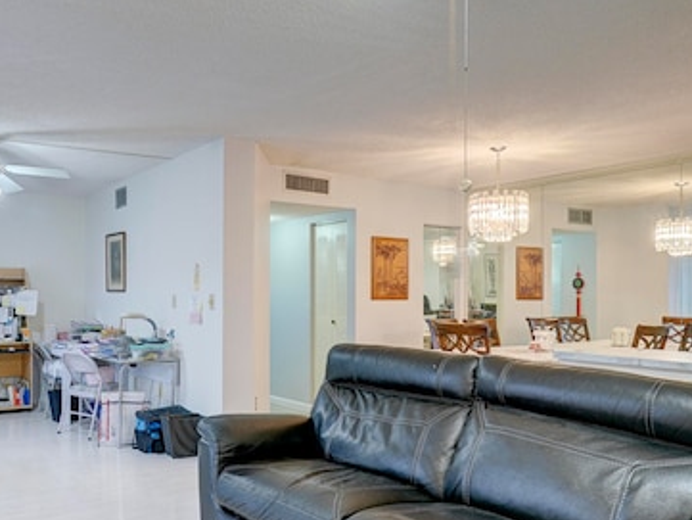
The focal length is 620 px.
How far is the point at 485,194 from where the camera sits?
4.86 meters

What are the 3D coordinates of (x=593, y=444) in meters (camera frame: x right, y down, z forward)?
(0.79, 0.61, 2.17)

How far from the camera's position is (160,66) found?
310cm

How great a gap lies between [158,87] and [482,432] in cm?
245

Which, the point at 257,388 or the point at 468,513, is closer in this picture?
the point at 468,513

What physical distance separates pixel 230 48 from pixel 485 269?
4.77 meters

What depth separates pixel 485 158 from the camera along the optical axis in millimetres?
5578

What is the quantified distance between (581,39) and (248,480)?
2434 mm

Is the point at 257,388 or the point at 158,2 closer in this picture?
the point at 158,2

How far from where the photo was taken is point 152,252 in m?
5.50

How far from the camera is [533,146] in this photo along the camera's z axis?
17.1 feet

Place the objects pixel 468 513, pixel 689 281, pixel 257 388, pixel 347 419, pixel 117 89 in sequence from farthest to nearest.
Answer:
pixel 689 281, pixel 257 388, pixel 117 89, pixel 347 419, pixel 468 513

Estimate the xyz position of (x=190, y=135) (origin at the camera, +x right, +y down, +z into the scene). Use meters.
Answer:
(-1.15, -0.91, 4.49)

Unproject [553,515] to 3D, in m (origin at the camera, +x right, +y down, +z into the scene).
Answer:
(0.66, 0.83, 2.11)

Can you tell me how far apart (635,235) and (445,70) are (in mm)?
4298

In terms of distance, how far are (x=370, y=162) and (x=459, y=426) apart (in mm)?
3368

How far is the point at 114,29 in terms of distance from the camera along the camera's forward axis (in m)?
2.65

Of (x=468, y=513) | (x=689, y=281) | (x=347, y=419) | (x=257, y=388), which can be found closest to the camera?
(x=468, y=513)

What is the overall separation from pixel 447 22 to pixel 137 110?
1.99 metres

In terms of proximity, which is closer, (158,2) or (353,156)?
(158,2)

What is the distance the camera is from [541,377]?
95.0 inches

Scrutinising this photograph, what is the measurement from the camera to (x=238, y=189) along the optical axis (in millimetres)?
4658

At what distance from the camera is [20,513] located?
3074 mm
